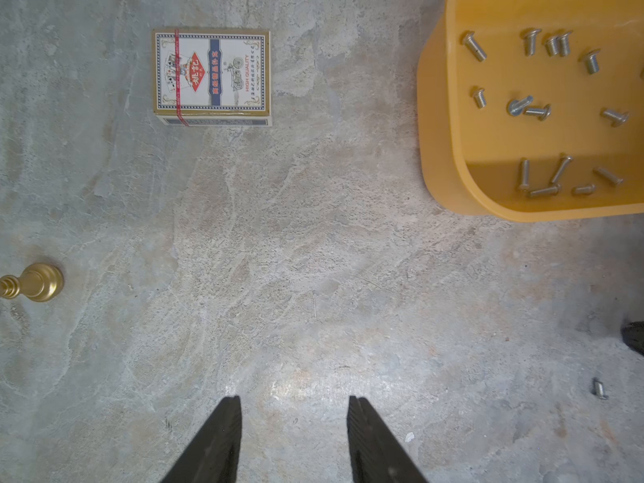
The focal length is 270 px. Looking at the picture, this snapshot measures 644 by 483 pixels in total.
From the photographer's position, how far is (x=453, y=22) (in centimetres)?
17.1

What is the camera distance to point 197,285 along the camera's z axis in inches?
8.39

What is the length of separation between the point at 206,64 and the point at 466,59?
0.205 meters

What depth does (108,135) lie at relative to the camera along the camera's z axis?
205 millimetres

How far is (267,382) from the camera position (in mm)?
220

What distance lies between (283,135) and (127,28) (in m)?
0.146

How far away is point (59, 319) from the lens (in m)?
0.199

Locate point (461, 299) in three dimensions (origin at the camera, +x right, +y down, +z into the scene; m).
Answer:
(0.117, 0.047, 0.241)

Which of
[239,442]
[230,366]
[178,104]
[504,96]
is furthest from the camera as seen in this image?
[504,96]

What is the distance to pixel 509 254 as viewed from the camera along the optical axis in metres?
0.245

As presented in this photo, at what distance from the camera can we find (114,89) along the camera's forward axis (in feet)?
0.674

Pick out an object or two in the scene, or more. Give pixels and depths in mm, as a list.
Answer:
- printed card box [210,75]: 197 mm

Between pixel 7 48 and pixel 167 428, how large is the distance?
0.314 m

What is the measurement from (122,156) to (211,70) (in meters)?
0.096

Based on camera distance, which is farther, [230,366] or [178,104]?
[230,366]

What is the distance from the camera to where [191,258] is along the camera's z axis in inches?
8.37

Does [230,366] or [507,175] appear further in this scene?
[507,175]

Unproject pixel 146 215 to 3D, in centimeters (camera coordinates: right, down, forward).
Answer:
(-14.4, -2.0, 20.8)
